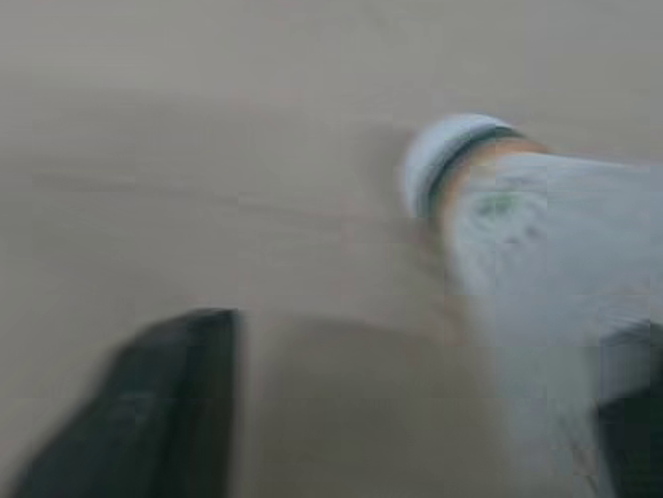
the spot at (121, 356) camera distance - 76mm
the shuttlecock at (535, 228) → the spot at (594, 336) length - 23mm
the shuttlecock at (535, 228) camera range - 115mm
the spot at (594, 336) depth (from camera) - 102mm
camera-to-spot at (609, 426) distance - 83mm
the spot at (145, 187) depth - 129mm
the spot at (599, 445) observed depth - 84mm
